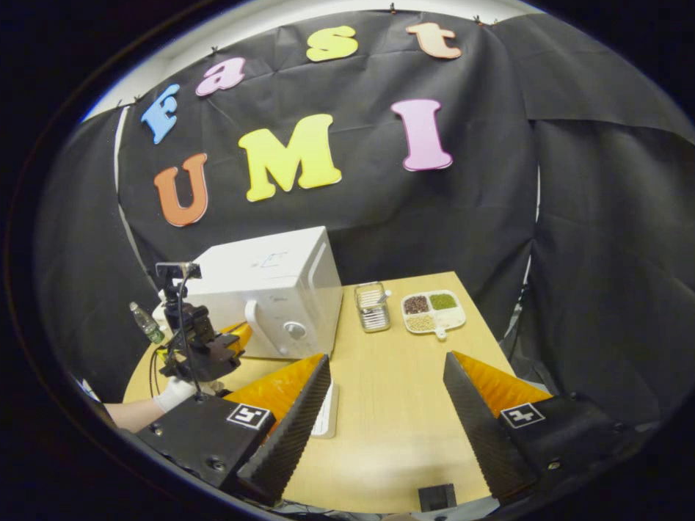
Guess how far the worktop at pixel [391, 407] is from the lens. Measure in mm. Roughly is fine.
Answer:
About 360 millimetres
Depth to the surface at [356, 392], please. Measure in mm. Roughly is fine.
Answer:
About 409 millimetres
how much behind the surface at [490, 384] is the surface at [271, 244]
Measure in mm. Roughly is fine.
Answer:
About 522 millimetres
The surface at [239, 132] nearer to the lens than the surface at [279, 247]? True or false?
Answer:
False
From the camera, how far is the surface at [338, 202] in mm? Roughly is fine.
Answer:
About 789 millimetres
